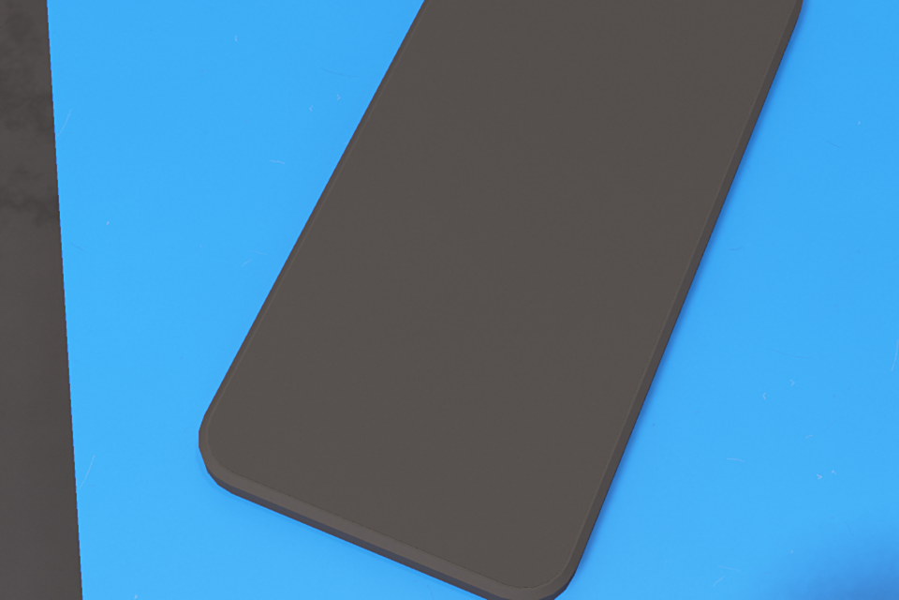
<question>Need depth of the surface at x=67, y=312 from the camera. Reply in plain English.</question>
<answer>That's 32.3 cm.</answer>
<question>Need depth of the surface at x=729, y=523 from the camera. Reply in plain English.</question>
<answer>That's 30.4 cm.</answer>
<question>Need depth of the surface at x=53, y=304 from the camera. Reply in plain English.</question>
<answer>That's 82.5 cm.</answer>
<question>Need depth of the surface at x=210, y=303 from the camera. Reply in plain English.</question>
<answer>That's 32.4 cm.</answer>
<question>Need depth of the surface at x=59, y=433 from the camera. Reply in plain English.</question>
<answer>That's 79.4 cm.</answer>
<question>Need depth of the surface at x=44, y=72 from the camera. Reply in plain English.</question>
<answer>That's 88.7 cm.</answer>
